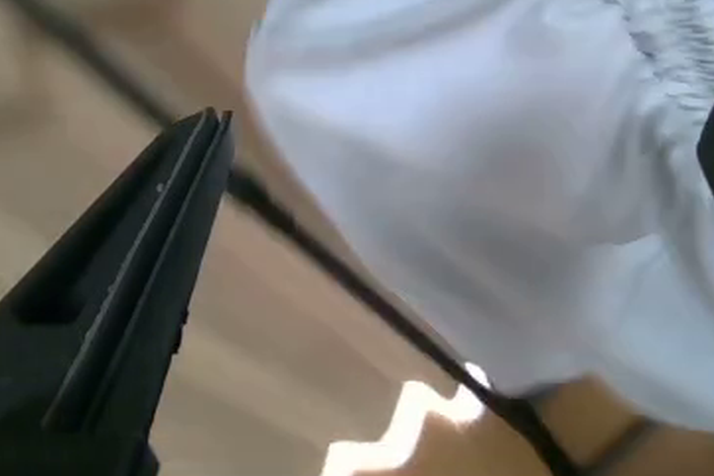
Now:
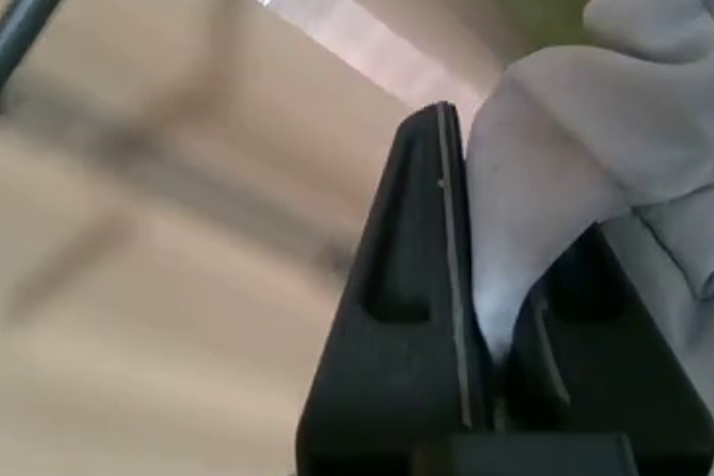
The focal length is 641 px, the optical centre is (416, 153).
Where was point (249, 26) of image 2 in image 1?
out of view
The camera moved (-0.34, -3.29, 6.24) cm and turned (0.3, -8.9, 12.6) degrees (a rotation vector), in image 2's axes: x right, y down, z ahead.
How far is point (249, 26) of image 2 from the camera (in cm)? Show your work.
In image 1: out of view, so can't triangulate
Depth: about 64.2 cm
